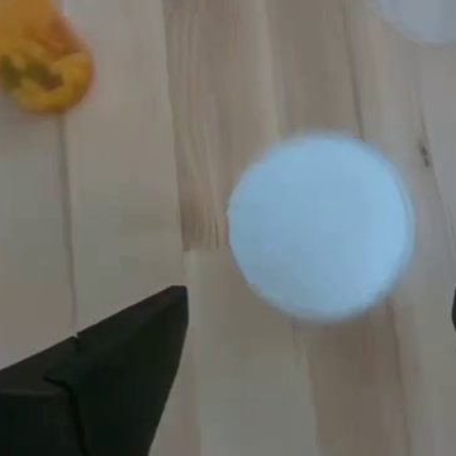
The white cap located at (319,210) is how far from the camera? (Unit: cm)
The white cap located at (319,210) sits 9.9 centimeters from the camera.
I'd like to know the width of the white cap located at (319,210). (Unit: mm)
The white cap located at (319,210) has a width of 44 millimeters.
